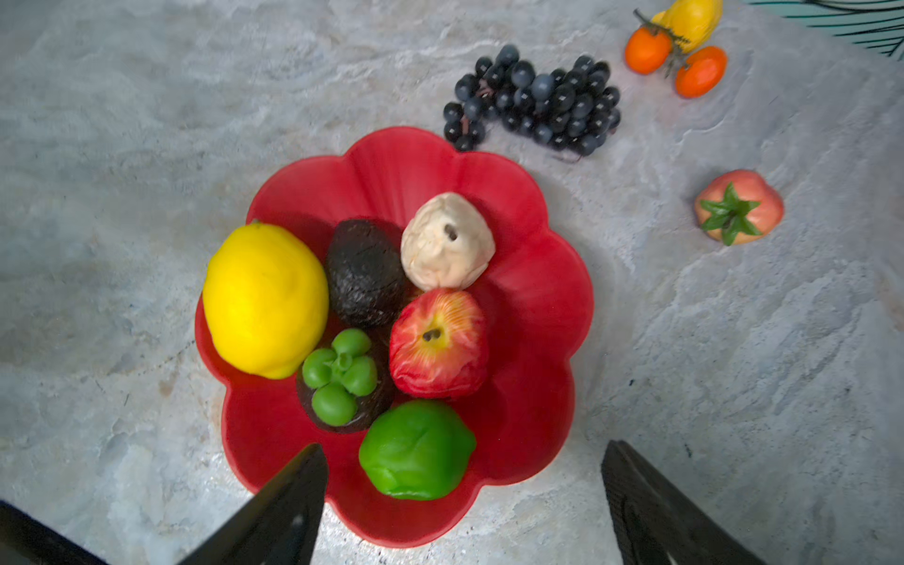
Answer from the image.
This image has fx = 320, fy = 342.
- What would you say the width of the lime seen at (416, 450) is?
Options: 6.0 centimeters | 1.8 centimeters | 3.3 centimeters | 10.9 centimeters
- 6.0 centimeters
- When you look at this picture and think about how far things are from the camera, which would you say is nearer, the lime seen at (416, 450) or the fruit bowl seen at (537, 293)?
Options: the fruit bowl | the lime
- the lime
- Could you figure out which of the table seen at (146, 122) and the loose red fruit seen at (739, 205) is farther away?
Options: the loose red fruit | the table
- the table
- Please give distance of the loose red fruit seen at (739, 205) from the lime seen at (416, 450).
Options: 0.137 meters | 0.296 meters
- 0.296 meters
